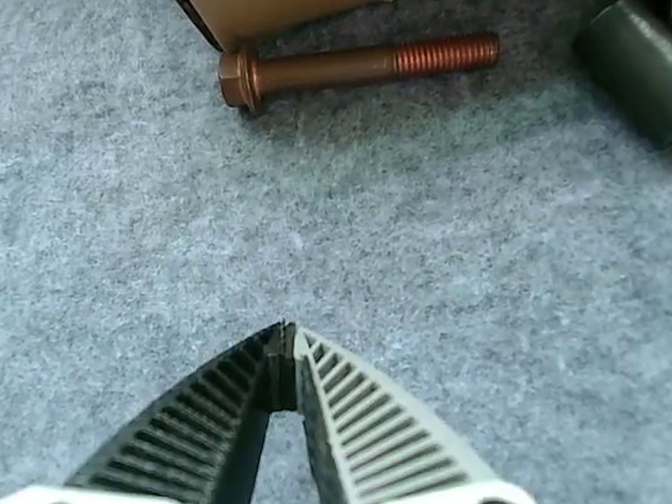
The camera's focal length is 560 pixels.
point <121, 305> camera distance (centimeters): 14.4
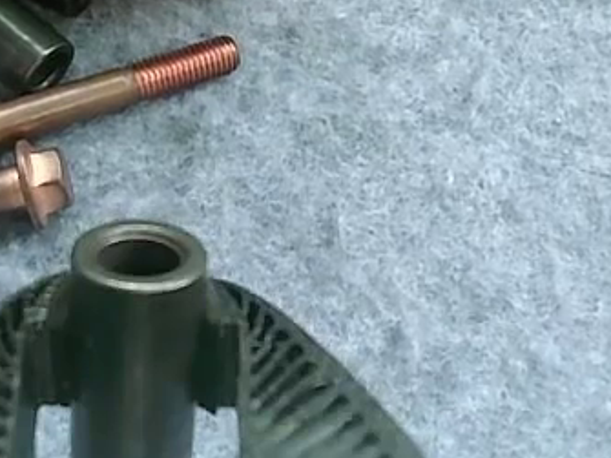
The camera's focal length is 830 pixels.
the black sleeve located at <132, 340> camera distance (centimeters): 10.9
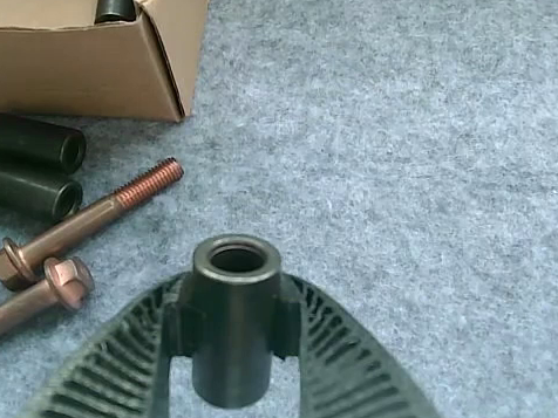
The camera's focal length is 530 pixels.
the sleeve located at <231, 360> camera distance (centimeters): 11.6
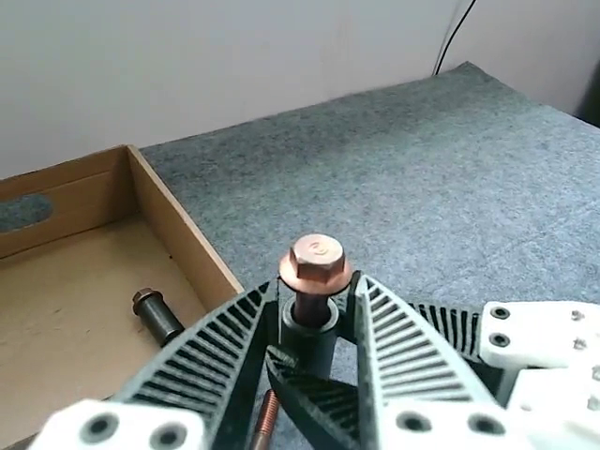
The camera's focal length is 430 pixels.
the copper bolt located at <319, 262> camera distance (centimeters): 10.8
